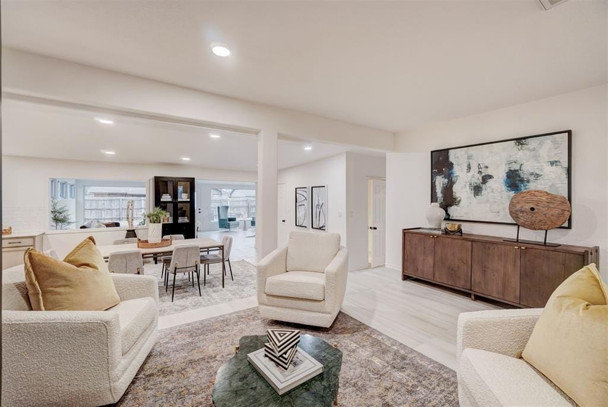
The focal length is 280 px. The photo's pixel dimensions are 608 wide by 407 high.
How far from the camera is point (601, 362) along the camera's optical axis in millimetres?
1245

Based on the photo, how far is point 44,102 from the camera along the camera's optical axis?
2473 millimetres

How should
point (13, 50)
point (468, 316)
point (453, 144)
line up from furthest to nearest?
point (453, 144) > point (13, 50) > point (468, 316)

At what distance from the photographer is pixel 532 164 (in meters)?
3.35

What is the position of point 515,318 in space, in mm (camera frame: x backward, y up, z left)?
(-1691, -691, -1277)

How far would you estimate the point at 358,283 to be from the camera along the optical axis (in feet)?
14.3

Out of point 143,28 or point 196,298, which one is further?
point 196,298

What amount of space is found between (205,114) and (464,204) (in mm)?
3621

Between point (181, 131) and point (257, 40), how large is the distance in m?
2.22

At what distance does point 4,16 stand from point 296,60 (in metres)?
2.03

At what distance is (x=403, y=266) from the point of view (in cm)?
440

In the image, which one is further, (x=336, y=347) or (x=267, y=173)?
(x=267, y=173)

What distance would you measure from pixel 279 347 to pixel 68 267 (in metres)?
1.62

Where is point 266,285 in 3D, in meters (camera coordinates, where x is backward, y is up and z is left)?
(-2.88, -0.84, 0.38)

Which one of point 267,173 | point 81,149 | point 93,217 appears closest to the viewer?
point 267,173

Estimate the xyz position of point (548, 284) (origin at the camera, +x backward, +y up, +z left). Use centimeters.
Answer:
(-290, -84, -253)

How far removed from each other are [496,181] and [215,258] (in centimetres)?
410

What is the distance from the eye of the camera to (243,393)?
150 cm

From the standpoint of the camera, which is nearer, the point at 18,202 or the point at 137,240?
the point at 137,240

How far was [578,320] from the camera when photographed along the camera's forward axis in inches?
54.0

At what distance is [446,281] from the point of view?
3.83m

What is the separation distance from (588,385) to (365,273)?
368cm

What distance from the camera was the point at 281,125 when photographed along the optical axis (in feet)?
11.6
